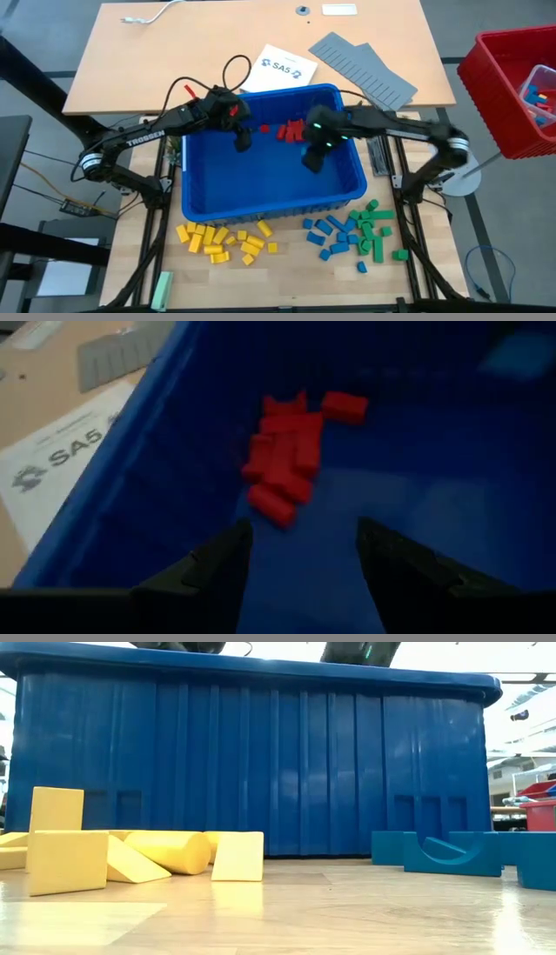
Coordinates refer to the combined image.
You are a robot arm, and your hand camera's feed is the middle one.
How far away from the viewer does the red blocks seen at <285, 464> sit? Reply in plain English. 0.365m from the camera.
Who is nearer to the camera, pixel <375, 407> or pixel <86, 554>? Reply in plain English. Pixel <86, 554> is nearer.
Between pixel <219, 426> and pixel <371, 574>, which is at greater depth? Reply in plain English. pixel <219, 426>
I need to know: is pixel <173, 517> nearer the camera than pixel <242, 563> is? Answer yes or no. no
How far away from the viewer does pixel <270, 451> sit? Reply in plain English. Roughly 0.383m from the viewpoint.
how far apart pixel <219, 426> and the red blocks seen at <285, 464>
Reply in plain English. Best guess: 0.101m.
